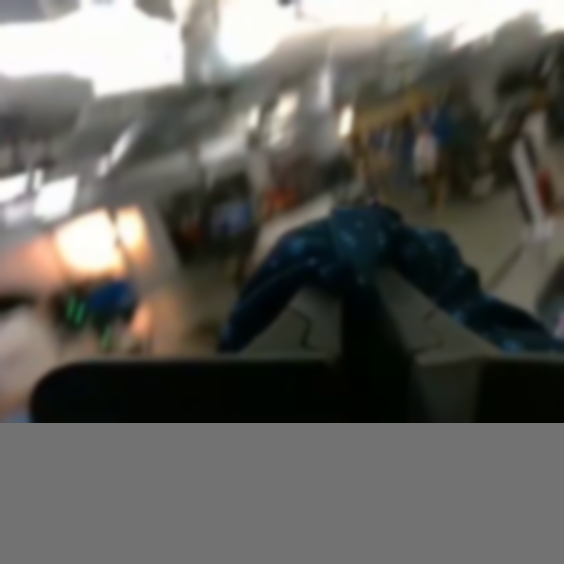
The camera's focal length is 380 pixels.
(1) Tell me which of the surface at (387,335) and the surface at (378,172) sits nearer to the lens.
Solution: the surface at (387,335)
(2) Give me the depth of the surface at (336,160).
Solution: roughly 4.24 m
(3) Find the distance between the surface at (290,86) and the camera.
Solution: roughly 4.26 m
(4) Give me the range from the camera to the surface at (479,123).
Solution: roughly 4.14 m
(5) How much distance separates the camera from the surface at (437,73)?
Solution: roughly 4.23 m
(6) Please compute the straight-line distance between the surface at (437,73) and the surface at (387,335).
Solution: roughly 4.80 m
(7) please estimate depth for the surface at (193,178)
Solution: roughly 4.20 m
